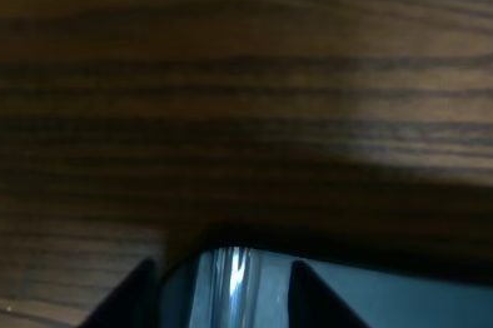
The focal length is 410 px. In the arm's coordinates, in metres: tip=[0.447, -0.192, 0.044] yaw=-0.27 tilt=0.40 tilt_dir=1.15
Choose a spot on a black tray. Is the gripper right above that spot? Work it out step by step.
Black tray: at (479, 316)
Spot straight below the gripper: (221, 225)
Offset right in the image ≈ 0.094 m
Offset up in the image ≈ -0.034 m
Image right, in the arm's axes = (cos(yaw), sin(yaw)) = (cos(-0.27), sin(-0.27)) = (0.964, -0.267)
Image up, in the arm's axes = (-sin(yaw), cos(yaw)) = (0.267, 0.964)
Move = offset right × image right + offset up × image up = 0.094 × (0.964, -0.267) + (-0.034) × (0.267, 0.964) = (0.082, -0.058) m
Target = tip + move = (0.447, -0.192) + (0.082, -0.058) = (0.529, -0.250) m
Length of the move = √(0.082² + (-0.058)²) = 0.100 m
Lined up (within 0.02 m)? 0.100 ≥ 0.02, so no
